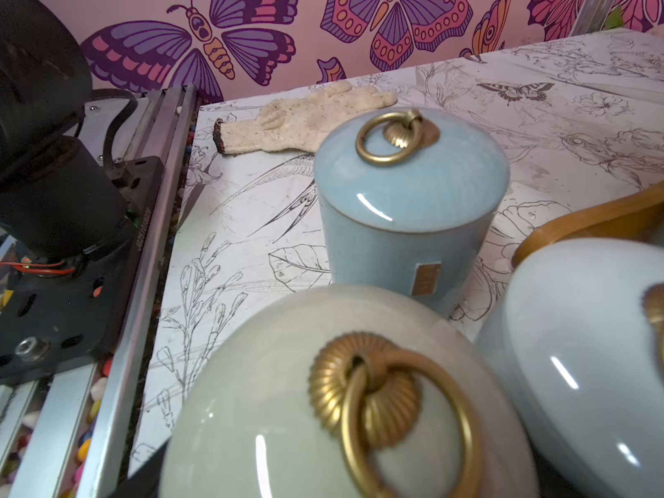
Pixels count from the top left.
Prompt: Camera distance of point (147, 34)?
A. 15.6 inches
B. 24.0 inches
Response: A.

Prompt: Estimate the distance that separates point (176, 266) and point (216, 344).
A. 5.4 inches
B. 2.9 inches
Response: B.

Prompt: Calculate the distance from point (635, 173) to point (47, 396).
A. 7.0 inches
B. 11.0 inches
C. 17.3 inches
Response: C.

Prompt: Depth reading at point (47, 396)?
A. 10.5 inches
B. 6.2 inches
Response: B.

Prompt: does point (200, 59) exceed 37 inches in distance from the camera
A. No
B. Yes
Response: A.

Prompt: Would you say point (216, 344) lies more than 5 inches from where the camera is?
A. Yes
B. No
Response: A.

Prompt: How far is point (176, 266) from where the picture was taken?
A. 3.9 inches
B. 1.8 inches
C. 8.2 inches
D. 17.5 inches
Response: C.

